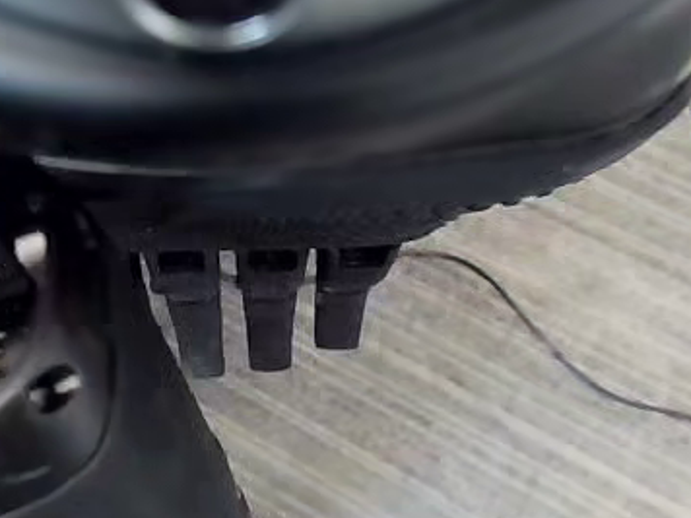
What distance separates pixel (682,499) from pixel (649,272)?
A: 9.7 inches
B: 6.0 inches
A
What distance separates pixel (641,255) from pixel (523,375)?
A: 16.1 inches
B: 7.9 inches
B
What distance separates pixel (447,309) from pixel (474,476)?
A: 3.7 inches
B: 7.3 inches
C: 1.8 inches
B
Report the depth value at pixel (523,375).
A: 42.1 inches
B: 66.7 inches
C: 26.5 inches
C
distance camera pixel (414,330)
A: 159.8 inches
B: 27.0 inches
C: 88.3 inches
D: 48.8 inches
B
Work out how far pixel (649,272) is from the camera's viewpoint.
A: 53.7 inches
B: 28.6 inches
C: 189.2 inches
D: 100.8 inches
B
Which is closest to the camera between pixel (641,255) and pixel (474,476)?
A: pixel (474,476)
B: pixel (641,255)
A
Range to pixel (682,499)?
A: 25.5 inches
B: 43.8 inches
A
